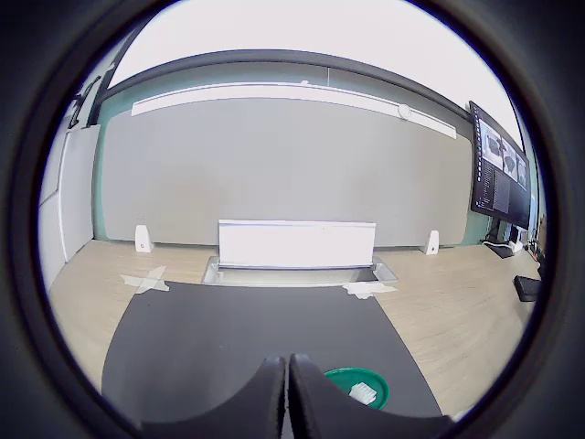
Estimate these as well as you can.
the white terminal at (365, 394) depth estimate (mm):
180
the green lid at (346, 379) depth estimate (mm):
220
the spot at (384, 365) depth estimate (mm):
238
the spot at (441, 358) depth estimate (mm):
223
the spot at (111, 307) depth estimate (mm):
263
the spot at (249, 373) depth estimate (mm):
226
